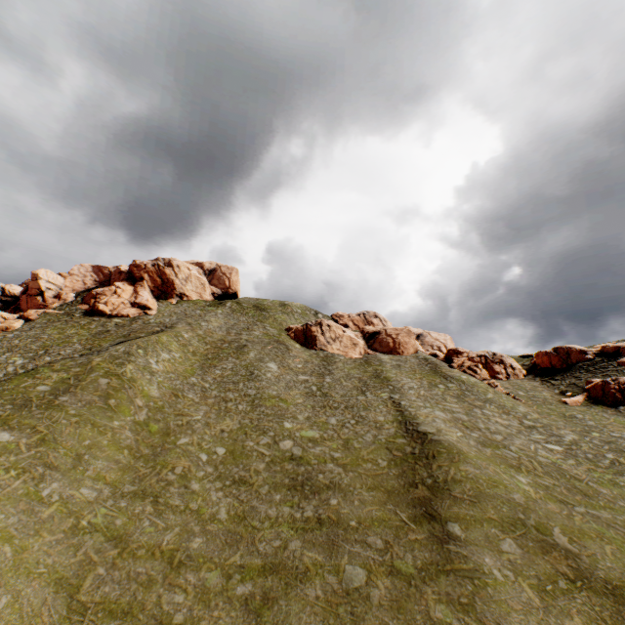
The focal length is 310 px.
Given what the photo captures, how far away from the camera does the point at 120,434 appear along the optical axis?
2577 cm

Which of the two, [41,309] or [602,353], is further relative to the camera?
[41,309]

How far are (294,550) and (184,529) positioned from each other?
6.81m

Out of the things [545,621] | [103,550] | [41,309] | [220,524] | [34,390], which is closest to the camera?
[545,621]

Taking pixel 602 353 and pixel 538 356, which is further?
pixel 538 356

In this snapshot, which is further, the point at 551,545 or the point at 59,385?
the point at 59,385

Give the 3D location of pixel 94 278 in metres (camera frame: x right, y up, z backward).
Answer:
(-50.90, 7.86, -72.88)

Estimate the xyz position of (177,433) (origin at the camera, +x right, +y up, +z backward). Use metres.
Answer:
(-12.19, -10.87, -28.17)

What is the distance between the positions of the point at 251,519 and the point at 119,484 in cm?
942

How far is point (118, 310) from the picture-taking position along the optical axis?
62312mm

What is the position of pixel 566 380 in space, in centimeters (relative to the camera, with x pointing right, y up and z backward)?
(3900, -1040, -4791)

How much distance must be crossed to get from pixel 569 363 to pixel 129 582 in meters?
62.9

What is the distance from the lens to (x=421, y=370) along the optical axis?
46812mm

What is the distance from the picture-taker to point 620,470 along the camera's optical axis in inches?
1003

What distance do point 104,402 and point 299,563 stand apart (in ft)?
72.3

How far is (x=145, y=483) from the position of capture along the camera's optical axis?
21812mm

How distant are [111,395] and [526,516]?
33.8 metres

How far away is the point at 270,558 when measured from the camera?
17125 millimetres

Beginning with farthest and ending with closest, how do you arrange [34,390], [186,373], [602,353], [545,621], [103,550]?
[602,353] > [186,373] > [34,390] > [103,550] > [545,621]

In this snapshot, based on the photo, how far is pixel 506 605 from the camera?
1400 centimetres

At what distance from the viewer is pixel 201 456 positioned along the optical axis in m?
25.8

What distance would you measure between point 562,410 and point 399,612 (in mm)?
35867

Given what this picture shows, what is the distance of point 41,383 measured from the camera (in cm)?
2891
